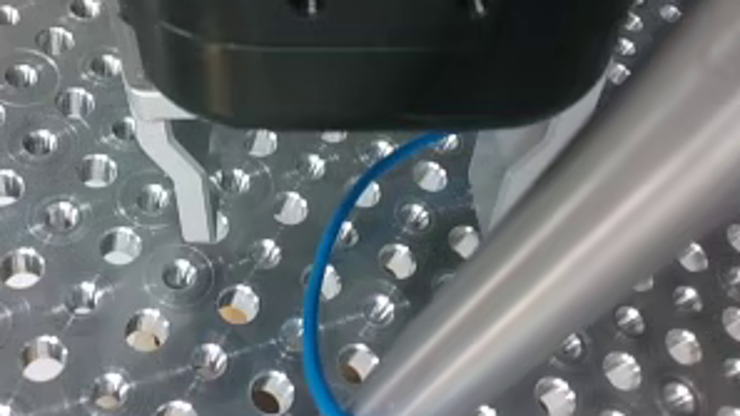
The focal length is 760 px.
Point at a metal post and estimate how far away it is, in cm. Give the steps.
Position in the image: (701, 130)
Endpoints: (574, 146), (683, 241)
Span in the image = sqrt((683 - 574)^2 + (241 - 146)^2) = 145 px
Real span: about 1.0 cm
Depth = focal length * real span / span in the image = 760 * 1.0 / 145 = 5.2 cm
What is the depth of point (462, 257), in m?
0.183
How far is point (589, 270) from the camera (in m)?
0.060
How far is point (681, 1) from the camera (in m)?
0.266
